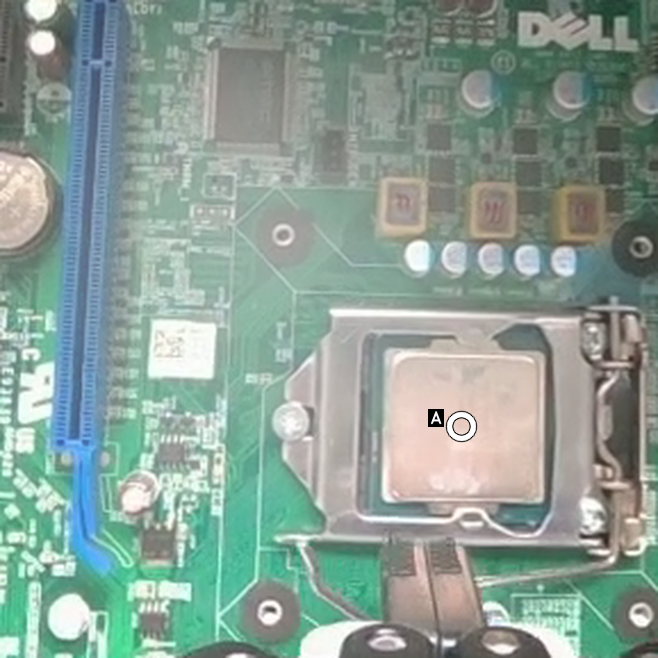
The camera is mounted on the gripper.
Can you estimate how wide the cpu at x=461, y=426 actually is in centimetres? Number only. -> 3.2
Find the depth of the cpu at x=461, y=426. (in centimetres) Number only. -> 17.8
